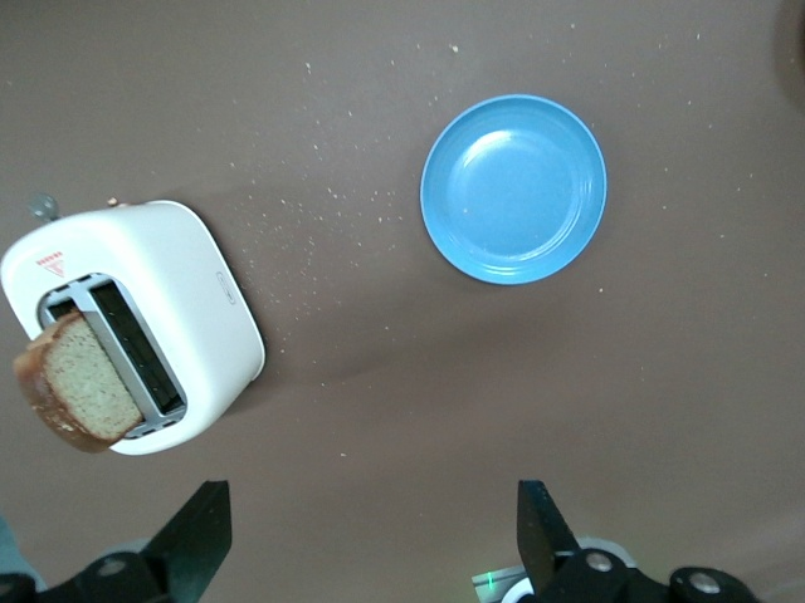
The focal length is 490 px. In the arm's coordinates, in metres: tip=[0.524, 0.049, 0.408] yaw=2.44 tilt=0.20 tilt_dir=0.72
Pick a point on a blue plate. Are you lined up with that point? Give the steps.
Blue plate: pixel (512, 194)
Going straight down, the gripper lands at: (407, 260)
Gap right in the image ≈ 0.115 m
Gap up in the image ≈ 0.074 m
Image right, in the arm's axes = (cos(yaw), sin(yaw)) = (cos(2.44), sin(2.44)) = (-0.764, 0.645)
Image up, in the arm's axes = (-sin(yaw), cos(yaw)) = (-0.645, -0.764)
Move = gap right · image right + gap up · image up = 0.115 · (-0.764, 0.645) + 0.074 · (-0.645, -0.764) = (-0.136, 0.018) m
Target = tip + move = (0.524, 0.049) + (-0.136, 0.018) = (0.388, 0.067) m
Length of the move = √((-0.136)² + 0.018²) = 0.137 m
Lined up (within 0.02 m)? 0.137 ≥ 0.02, so no
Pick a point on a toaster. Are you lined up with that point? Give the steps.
Toaster: pixel (144, 269)
Going straight down, the gripper lands at: (407, 260)
Gap right in the image ≈ -0.219 m
Gap up in the image ≈ 0.026 m
Image right, in the arm's axes = (cos(yaw), sin(yaw)) = (cos(2.44), sin(2.44)) = (-0.764, 0.645)
Image up, in the arm's axes = (-sin(yaw), cos(yaw)) = (-0.645, -0.764)
Move = gap right · image right + gap up · image up = -0.219 · (-0.764, 0.645) + 0.026 · (-0.645, -0.764) = (0.151, -0.161) m
Target = tip + move = (0.524, 0.049) + (0.151, -0.161) = (0.675, -0.112) m
Length of the move = √(0.151² + (-0.161)²) = 0.221 m
Lined up (within 0.02 m)? 0.221 ≥ 0.02, so no
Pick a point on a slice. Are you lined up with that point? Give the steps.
Slice: pixel (68, 377)
Going straight down, the gripper lands at: (407, 260)
Gap right in the image ≈ -0.261 m
Gap up in the image ≈ -0.048 m
Image right, in the arm's axes = (cos(yaw), sin(yaw)) = (cos(2.44), sin(2.44)) = (-0.764, 0.645)
Image up, in the arm's axes = (-sin(yaw), cos(yaw)) = (-0.645, -0.764)
Move = gap right · image right + gap up · image up = -0.261 · (-0.764, 0.645) + (-0.048) · (-0.645, -0.764) = (0.230, -0.132) m
Target = tip + move = (0.524, 0.049) + (0.230, -0.132) = (0.754, -0.083) m
Length of the move = √(0.230² + (-0.132)²) = 0.265 m
Lined up (within 0.02 m)? 0.265 ≥ 0.02, so no
